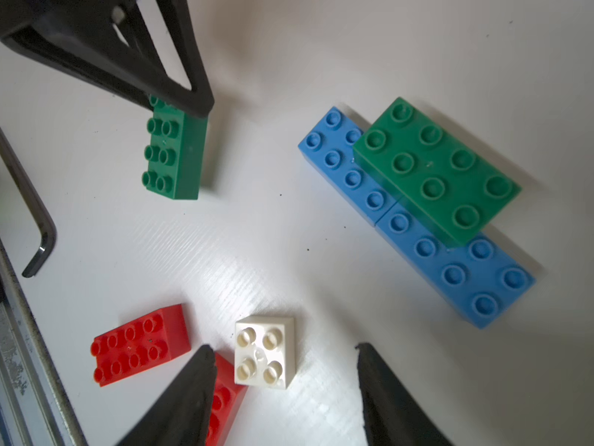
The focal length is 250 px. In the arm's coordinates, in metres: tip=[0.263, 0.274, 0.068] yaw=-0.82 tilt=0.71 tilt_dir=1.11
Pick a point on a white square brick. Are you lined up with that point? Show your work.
White square brick: at (264, 350)
Where the gripper would land if it went straight down: (306, 330)
Gap right in the picture: about -0.022 m
Gap up in the picture: about -0.009 m
Picture right, in the arm's axes = (cos(yaw), sin(yaw)) = (cos(-0.82), sin(-0.82)) = (0.682, -0.731)
Picture up, in the arm's axes = (-sin(yaw), cos(yaw)) = (0.731, 0.682)
Move = gap right * picture right + gap up * picture up = -0.022 * (0.682, -0.731) + (-0.009) * (0.731, 0.682) = (-0.022, 0.010) m
New position = tip + move = (0.263, 0.274) + (-0.022, 0.010) = (0.241, 0.284) m
Distance to move = sqrt((-0.022)^2 + 0.010^2) = 0.024 m
Lined up (within 0.02 m)? 0.024 >= 0.02, so no
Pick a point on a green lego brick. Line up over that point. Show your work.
Green lego brick: at (440, 180)
Where the gripper would land if it went straight down: (306, 330)
Gap right in the picture: about 0.068 m
Gap up in the picture: about 0.070 m
Picture right, in the arm's axes = (cos(yaw), sin(yaw)) = (cos(-0.82), sin(-0.82)) = (0.682, -0.731)
Picture up, in the arm's axes = (-sin(yaw), cos(yaw)) = (0.731, 0.682)
Move = gap right * picture right + gap up * picture up = 0.068 * (0.682, -0.731) + 0.070 * (0.731, 0.682) = (0.098, -0.002) m
New position = tip + move = (0.263, 0.274) + (0.098, -0.002) = (0.361, 0.272) m
Distance to move = sqrt(0.098^2 + (-0.002)^2) = 0.098 m
Lined up before the move (within 0.02 m)? 0.098 >= 0.02, so no
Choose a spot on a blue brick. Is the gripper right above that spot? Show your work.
Blue brick: at (326, 146)
Where the gripper would land if it went straight down: (306, 330)
Gap right in the picture: about 0.016 m
Gap up in the picture: about 0.100 m
Picture right, in the arm's axes = (cos(yaw), sin(yaw)) = (cos(-0.82), sin(-0.82)) = (0.682, -0.731)
Picture up, in the arm's axes = (-sin(yaw), cos(yaw)) = (0.731, 0.682)
Move = gap right * picture right + gap up * picture up = 0.016 * (0.682, -0.731) + 0.100 * (0.731, 0.682) = (0.084, 0.057) m
New position = tip + move = (0.263, 0.274) + (0.084, 0.057) = (0.347, 0.331) m
Distance to move = sqrt(0.084^2 + 0.057^2) = 0.102 m
Lined up (within 0.02 m)? 0.102 >= 0.02, so no
